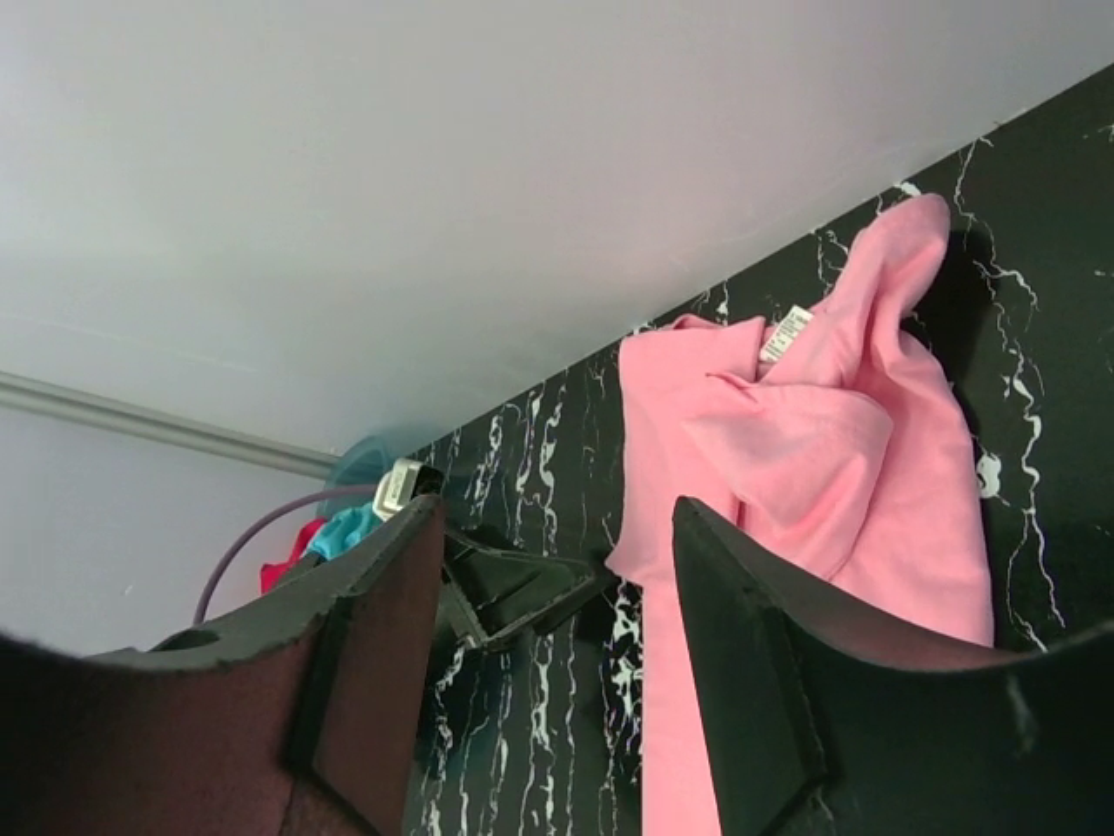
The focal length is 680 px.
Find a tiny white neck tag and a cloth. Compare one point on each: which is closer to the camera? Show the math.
Tiny white neck tag: pixel (798, 317), depth ~ 42.4 cm
Cloth: pixel (832, 448), depth ~ 33.5 cm
Depths: 33.5 < 42.4
Closer: cloth
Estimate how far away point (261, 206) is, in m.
0.45
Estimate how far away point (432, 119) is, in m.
0.37
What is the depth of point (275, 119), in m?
0.38
